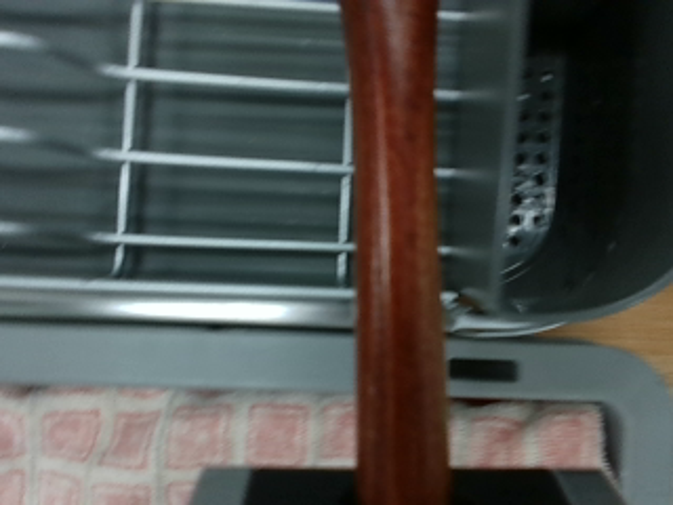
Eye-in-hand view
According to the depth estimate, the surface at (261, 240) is 26.3 cm from the camera.
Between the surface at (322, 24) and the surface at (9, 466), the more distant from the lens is the surface at (322, 24).
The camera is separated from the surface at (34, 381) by 17.4 cm.
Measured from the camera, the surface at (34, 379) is 17.4 cm away.
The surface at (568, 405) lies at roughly 19.2 cm from the camera.
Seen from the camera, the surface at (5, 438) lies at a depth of 19.3 cm.
